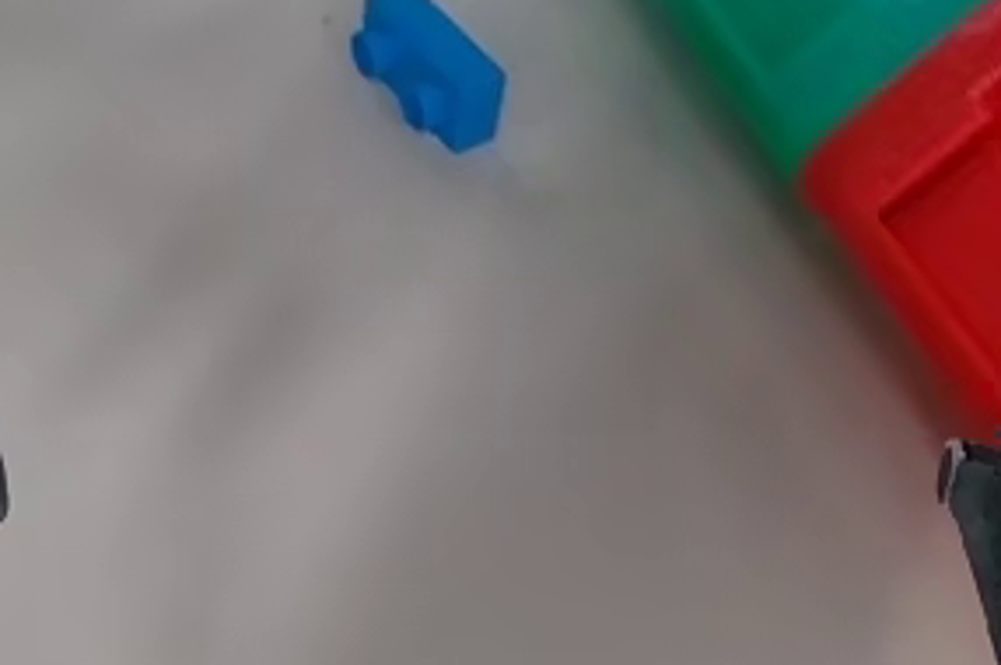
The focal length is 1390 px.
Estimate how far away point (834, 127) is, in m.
0.21
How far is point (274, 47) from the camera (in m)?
0.26
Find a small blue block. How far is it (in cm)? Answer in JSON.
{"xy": [414, 50], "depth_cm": 24.1}
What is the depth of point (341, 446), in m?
0.20
